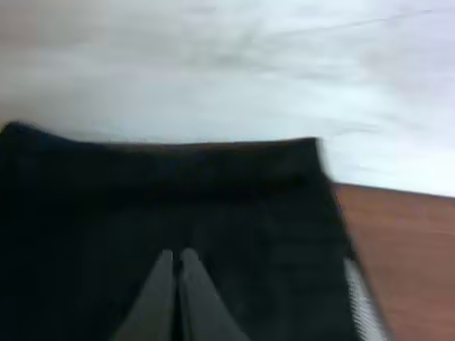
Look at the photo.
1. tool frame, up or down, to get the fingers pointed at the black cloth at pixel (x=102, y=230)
down
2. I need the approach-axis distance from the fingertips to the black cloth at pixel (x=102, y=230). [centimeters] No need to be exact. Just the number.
13
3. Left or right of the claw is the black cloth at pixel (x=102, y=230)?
left
